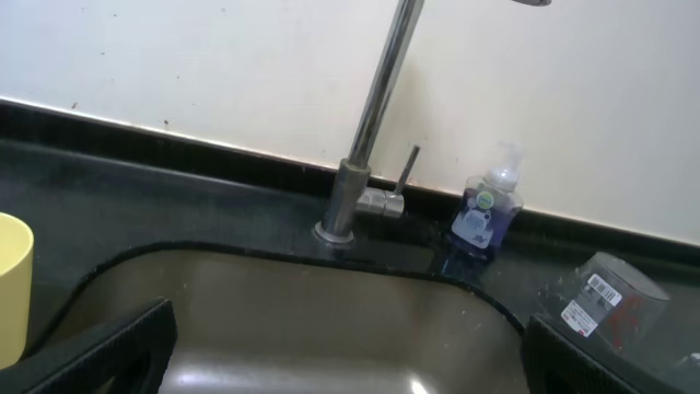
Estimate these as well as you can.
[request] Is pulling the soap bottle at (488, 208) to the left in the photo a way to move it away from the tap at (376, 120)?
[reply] No.
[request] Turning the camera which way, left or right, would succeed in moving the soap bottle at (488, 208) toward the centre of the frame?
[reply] Right.
